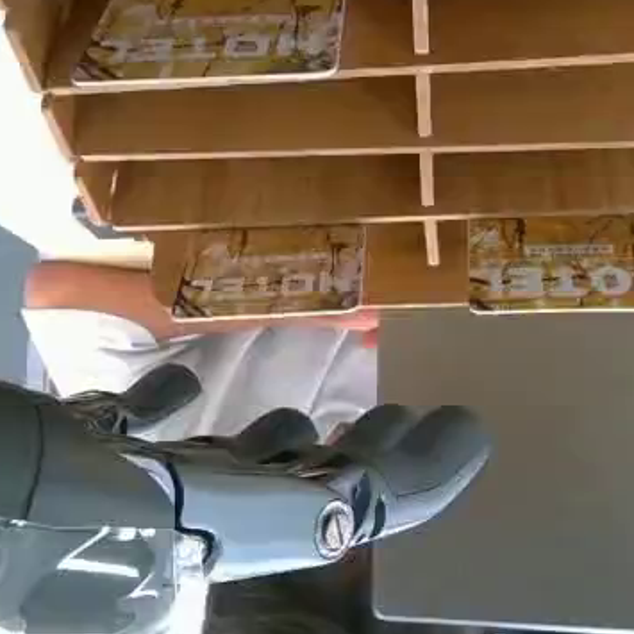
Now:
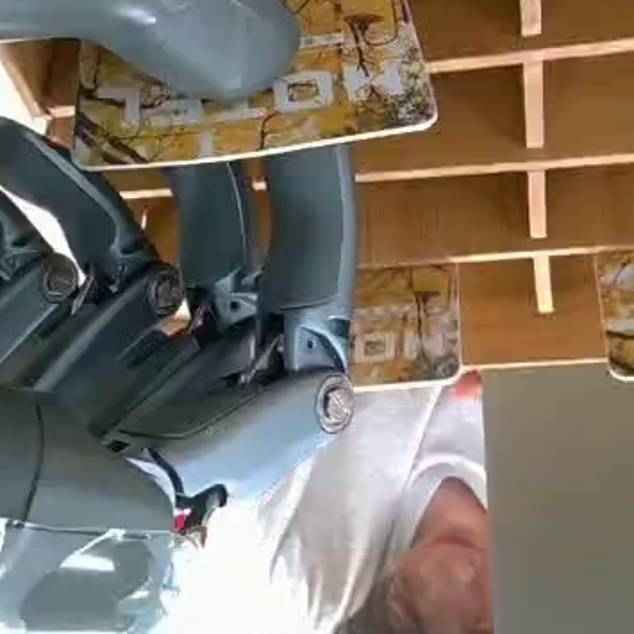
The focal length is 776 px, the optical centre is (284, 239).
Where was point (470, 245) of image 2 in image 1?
[375, 209]
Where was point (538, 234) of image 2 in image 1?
[427, 203]
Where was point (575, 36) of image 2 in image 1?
[454, 58]
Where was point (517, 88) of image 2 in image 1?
[412, 92]
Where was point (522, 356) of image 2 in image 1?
[411, 299]
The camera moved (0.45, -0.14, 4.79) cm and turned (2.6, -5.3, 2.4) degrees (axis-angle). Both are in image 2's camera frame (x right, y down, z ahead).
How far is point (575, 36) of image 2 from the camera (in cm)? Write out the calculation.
Same point in image 1: (454, 58)
Lens distortion: small
Without the rotation = (454, 58) rotated by (-2.6, 5.3, -2.4) degrees = (522, 82)
Disparity in x = 522 − 575 = -53 px
Pixels from centre = 522 − 284 = 238 px
Depth = (focal length × move right − pixels from centre × move ahead) / disparity = (776 × 0.45 − 238 × 4.79) / (-53) = (349.2 − 1140.02) / (-53) = -790.82 / (-53) = 14.9 cm
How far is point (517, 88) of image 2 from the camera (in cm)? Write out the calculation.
Same point in image 1: (412, 92)
Lens distortion: small
Without the rotation = (412, 92) rotated by (-2.6, 5.3, -2.4) degrees = (480, 119)
Disparity in x = 480 − 517 = -37 px
Pixels from centre = 480 − 284 = 196 px
Depth = (focal length × move right − pixels from centre × move ahead) / disparity = (776 × 0.45 − 196 × 4.79) / (-37) = (349.2 − 938.84) / (-37) = -589.64 / (-37) = 15.9 cm
